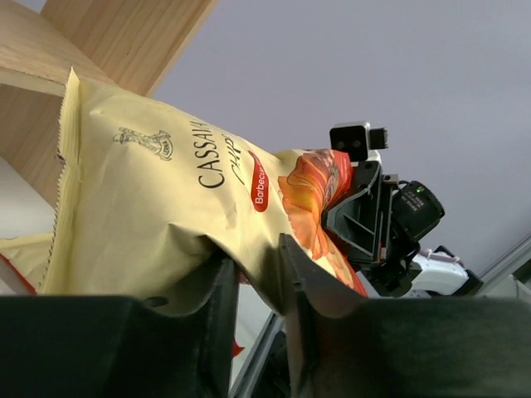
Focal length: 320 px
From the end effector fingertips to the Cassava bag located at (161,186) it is 5.9 cm.
